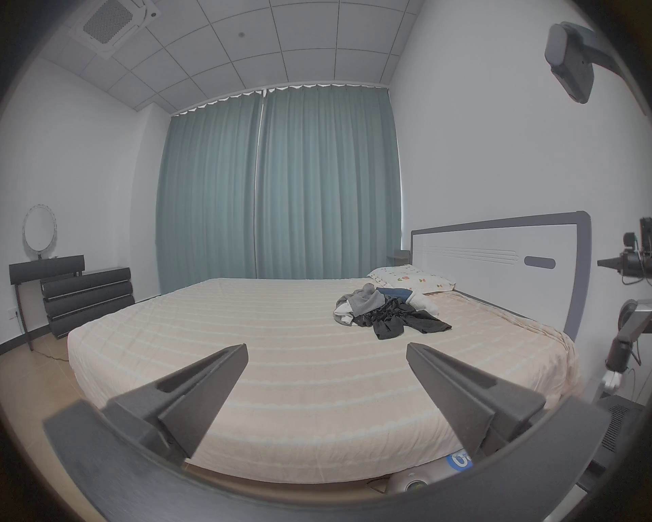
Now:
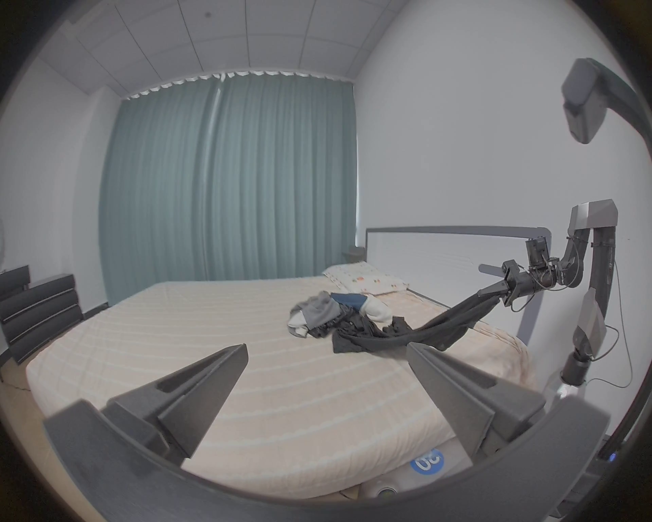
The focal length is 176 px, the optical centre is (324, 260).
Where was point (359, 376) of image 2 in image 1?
[402, 360]
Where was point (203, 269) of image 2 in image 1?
[253, 269]
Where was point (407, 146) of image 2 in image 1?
[447, 145]
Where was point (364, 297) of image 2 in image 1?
[409, 291]
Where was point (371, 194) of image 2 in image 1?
[415, 196]
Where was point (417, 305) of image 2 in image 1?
[463, 304]
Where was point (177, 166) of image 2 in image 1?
[230, 175]
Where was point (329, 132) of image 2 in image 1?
[370, 138]
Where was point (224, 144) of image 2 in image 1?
[273, 155]
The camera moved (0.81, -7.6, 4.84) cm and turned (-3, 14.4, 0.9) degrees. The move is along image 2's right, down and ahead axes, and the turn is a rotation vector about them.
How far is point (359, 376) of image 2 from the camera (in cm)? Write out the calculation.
Same point in image 1: (402, 360)
Lens distortion: too large to triangulate
Depth: about 45.4 cm
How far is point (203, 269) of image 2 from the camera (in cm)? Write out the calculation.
Same point in image 1: (253, 269)
Lens distortion: too large to triangulate
Depth: about 166.5 cm
